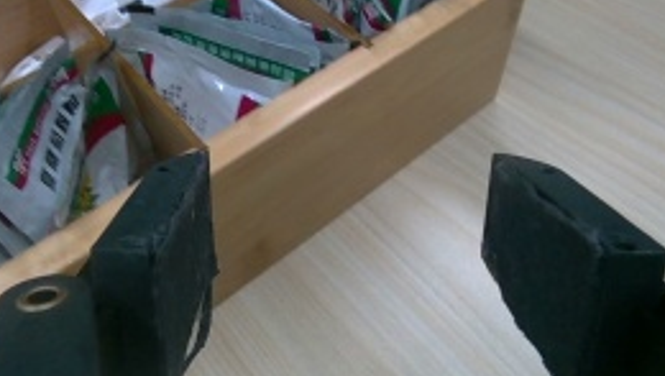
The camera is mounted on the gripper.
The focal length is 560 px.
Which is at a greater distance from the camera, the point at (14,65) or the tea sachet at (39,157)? The point at (14,65).
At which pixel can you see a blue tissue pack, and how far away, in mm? Can't see any blue tissue pack.
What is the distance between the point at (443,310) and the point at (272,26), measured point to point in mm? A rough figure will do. 128 millimetres.
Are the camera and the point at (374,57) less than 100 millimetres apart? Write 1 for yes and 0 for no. 0
